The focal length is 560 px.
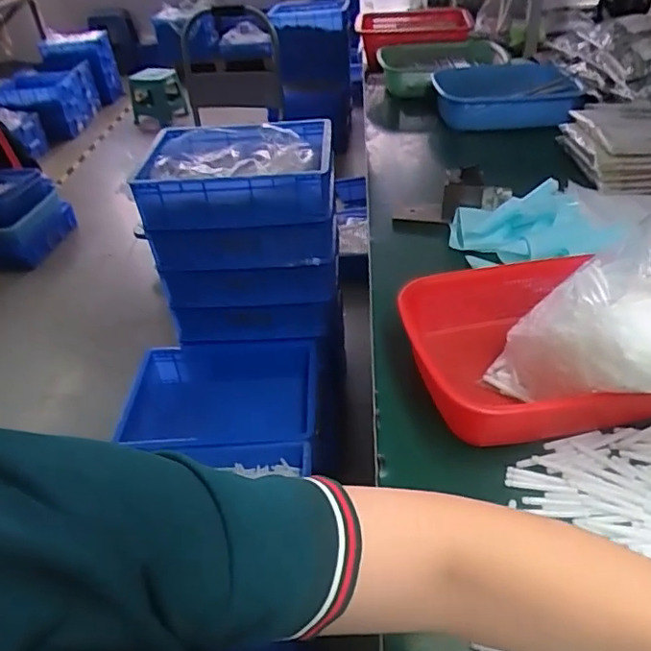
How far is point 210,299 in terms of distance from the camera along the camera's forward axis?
1.26 m

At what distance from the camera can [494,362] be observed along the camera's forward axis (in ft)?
1.90

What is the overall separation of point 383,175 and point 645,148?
0.42 m

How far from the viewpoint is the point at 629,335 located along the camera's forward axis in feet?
1.42

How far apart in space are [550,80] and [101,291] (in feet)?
5.68

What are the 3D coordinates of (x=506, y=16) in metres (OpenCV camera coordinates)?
(0.496, -0.846, 1.522)

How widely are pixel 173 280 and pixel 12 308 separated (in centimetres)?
125.1

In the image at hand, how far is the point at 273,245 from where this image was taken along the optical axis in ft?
3.87

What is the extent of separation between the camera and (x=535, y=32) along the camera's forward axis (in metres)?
1.36

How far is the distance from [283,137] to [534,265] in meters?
0.76

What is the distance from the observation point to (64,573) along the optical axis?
18.5 cm

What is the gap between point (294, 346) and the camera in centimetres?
133.4

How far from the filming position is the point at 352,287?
2.00m

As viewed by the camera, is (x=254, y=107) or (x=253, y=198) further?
(x=254, y=107)

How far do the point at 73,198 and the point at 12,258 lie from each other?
1.910 feet

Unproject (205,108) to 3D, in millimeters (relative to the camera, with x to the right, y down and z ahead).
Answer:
(-525, -951, 2439)

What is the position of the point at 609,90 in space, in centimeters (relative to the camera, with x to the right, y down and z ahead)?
(57.1, -47.3, 111.8)

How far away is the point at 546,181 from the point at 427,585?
701mm

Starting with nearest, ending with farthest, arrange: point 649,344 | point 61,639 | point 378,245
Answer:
point 61,639
point 649,344
point 378,245

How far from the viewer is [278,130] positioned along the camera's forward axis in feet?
4.01

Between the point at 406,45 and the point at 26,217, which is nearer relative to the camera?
the point at 406,45

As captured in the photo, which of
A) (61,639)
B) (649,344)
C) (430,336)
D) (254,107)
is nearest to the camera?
(61,639)

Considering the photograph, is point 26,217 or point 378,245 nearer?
point 378,245
